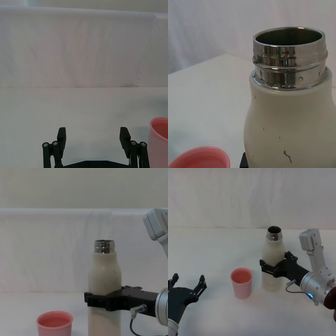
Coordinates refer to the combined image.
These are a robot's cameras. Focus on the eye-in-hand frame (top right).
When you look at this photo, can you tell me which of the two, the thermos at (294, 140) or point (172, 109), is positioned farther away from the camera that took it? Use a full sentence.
Comparing the thermos at (294, 140) with point (172, 109), the object at greater depth is point (172, 109).
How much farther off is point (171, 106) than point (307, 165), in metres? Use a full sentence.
Relative to point (307, 165), point (171, 106) is further back by 0.387 m.
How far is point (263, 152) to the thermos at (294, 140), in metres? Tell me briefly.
Straight-line distance, point (263, 152) to the thermos at (294, 140): 0.023 m.
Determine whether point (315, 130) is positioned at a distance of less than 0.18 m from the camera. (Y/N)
Y
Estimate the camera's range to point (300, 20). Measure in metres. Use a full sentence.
Point (300, 20) lies at roughly 0.459 m from the camera.
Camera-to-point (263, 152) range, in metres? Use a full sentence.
Measured from the camera, point (263, 152) is 0.122 m away.
